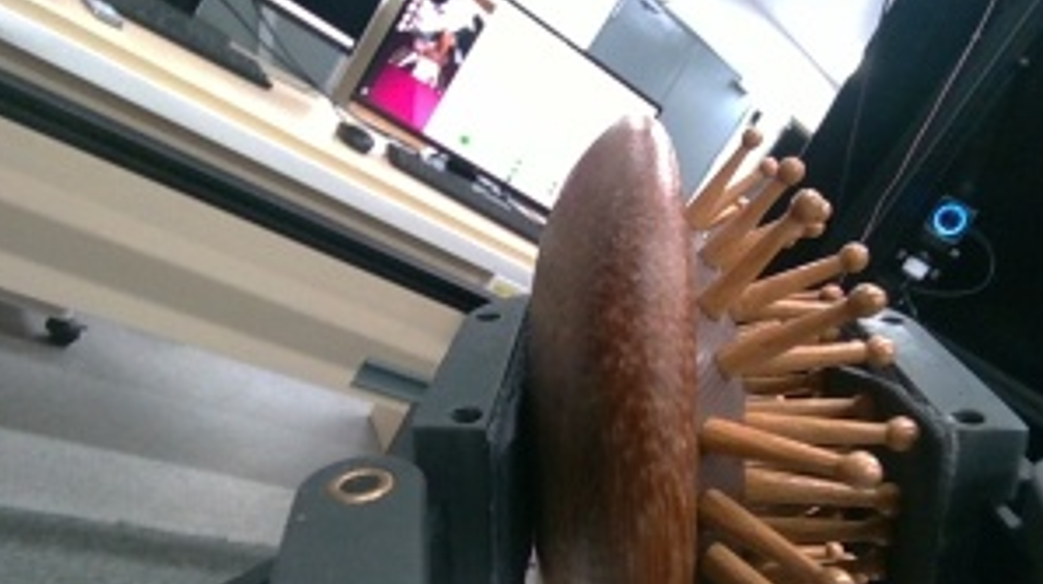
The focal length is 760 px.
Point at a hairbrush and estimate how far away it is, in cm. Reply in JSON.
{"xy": [617, 473], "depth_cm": 7.5}
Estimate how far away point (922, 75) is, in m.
1.345
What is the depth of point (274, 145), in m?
1.163
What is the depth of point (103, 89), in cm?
103.1
